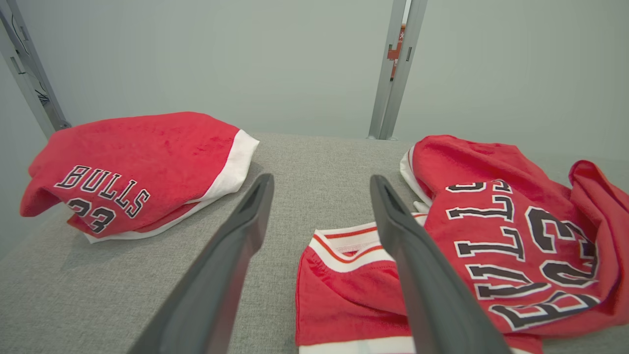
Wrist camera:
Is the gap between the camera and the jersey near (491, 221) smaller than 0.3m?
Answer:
yep
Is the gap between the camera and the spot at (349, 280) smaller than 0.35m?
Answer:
yep
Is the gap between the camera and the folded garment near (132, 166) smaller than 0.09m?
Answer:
nope
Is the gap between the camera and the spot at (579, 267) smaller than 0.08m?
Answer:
nope
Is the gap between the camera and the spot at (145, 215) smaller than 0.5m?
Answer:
yep
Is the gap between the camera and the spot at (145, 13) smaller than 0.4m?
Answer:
nope
